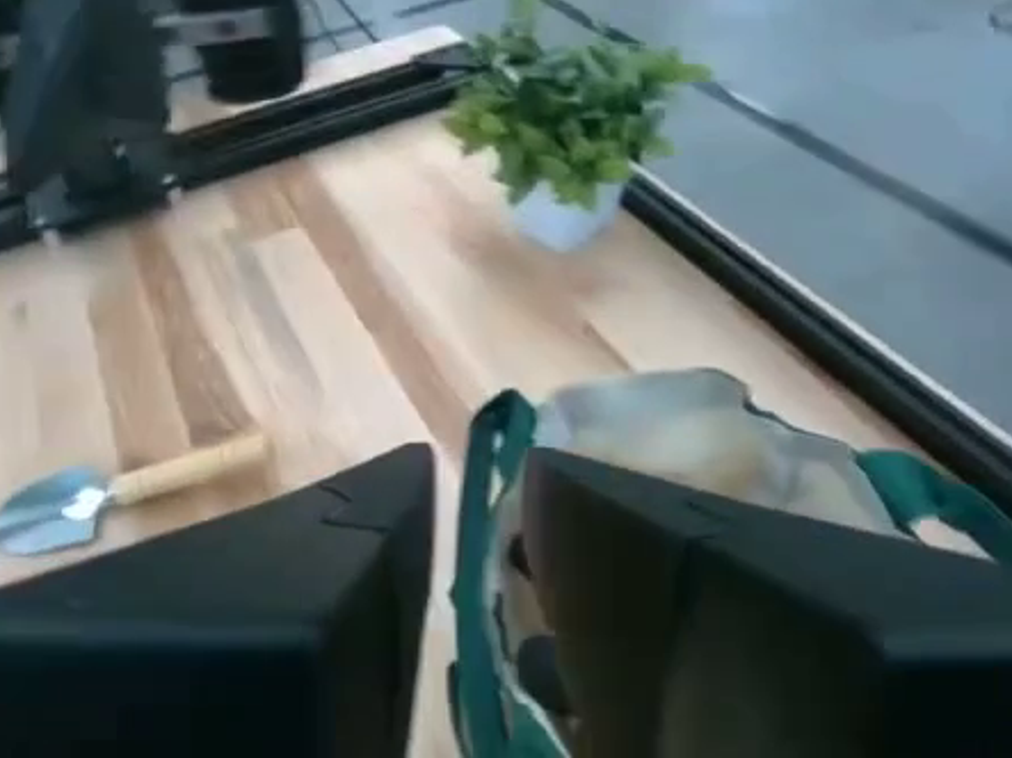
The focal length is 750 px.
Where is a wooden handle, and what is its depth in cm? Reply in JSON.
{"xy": [209, 462], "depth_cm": 43.2}
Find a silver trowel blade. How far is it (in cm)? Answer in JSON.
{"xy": [46, 519], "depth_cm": 41.8}
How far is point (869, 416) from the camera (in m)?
0.415
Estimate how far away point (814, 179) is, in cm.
209.8
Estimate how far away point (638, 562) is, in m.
0.073
